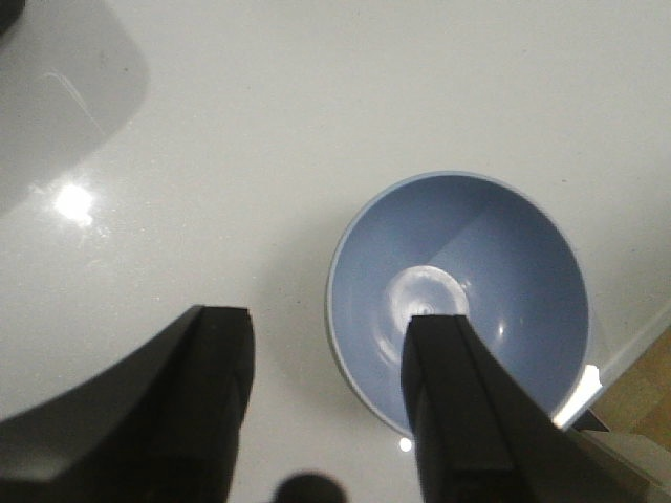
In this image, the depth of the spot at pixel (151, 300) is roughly 311 millimeters.
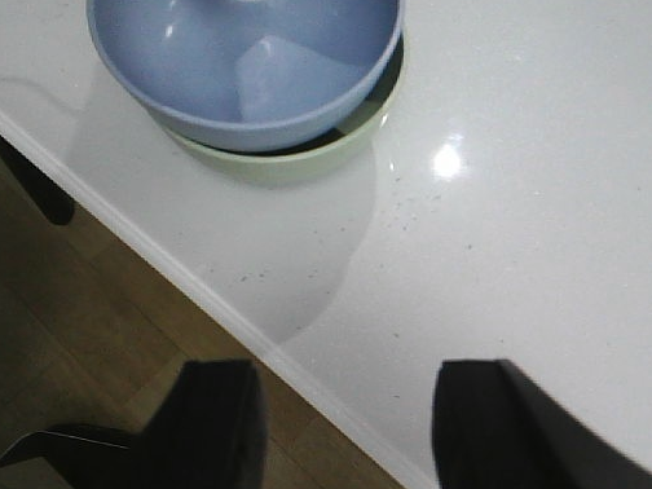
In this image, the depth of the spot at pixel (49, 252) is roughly 1194 millimeters.
